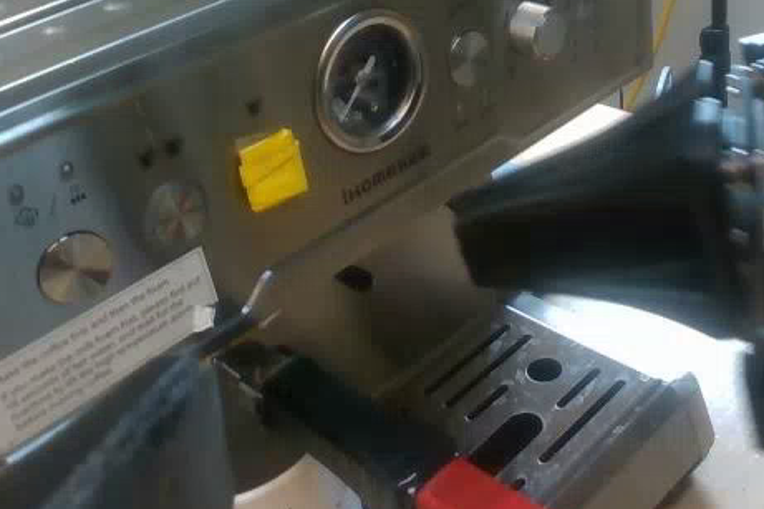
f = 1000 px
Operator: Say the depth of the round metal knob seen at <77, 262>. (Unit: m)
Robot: 0.248
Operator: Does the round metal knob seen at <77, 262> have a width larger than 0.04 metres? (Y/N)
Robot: N.
